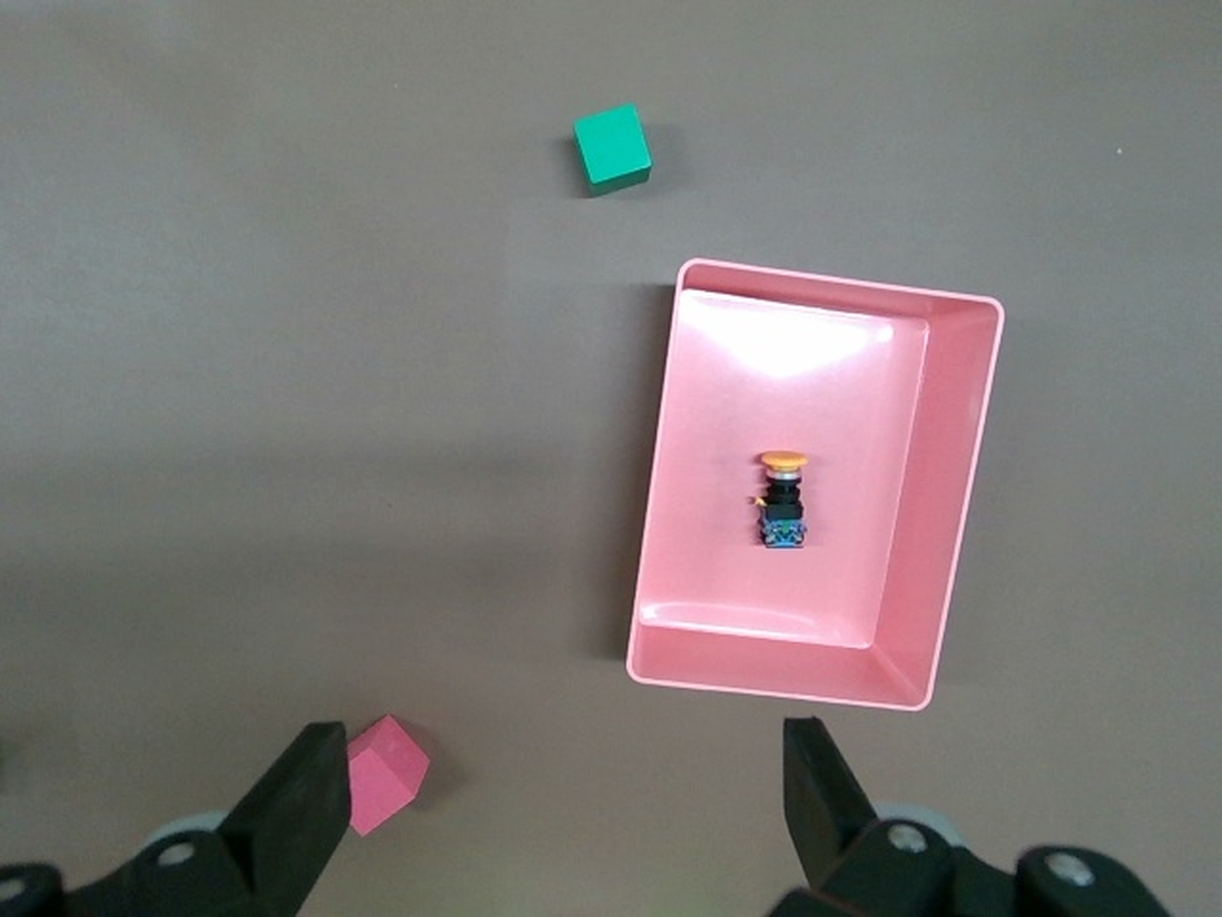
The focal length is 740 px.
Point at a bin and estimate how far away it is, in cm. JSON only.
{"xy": [772, 671], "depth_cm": 61.1}
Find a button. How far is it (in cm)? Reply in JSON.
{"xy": [781, 501], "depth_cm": 62.3}
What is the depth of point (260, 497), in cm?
64.5
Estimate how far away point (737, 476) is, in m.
0.647
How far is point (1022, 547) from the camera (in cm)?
66.2
